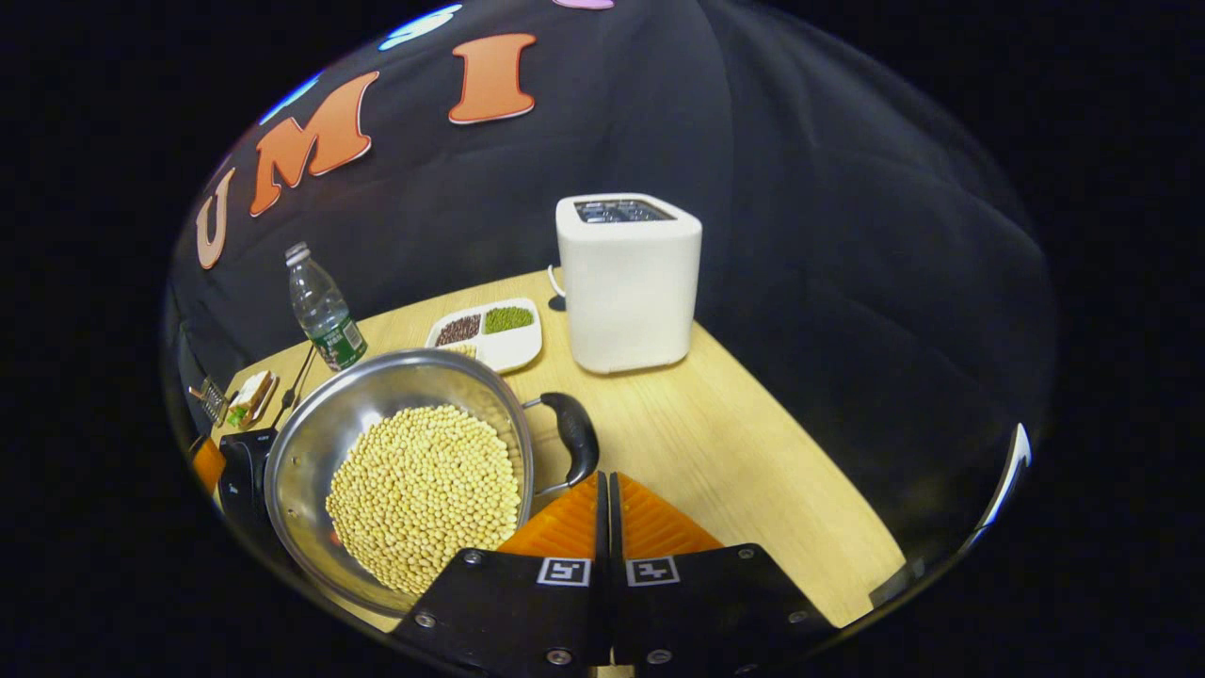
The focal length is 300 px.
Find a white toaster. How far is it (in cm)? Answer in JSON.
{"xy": [629, 238], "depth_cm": 20.4}
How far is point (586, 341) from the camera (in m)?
0.26
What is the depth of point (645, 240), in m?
0.20
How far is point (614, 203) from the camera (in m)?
0.31
